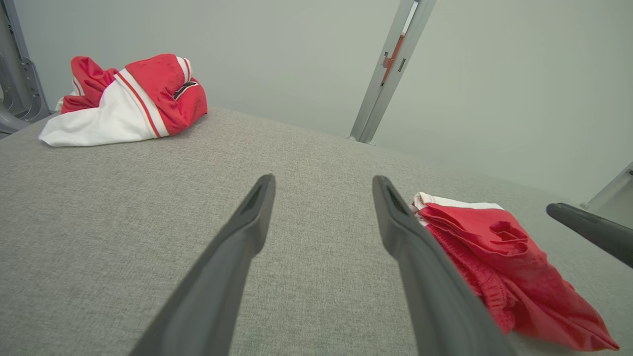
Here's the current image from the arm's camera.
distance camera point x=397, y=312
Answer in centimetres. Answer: 19.9 cm
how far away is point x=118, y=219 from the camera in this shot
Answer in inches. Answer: 7.9 in
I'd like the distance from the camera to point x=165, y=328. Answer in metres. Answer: 0.051 m
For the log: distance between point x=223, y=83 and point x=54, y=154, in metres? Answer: 0.499 m
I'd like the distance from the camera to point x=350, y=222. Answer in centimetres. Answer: 26.5 cm
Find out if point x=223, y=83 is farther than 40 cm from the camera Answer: yes
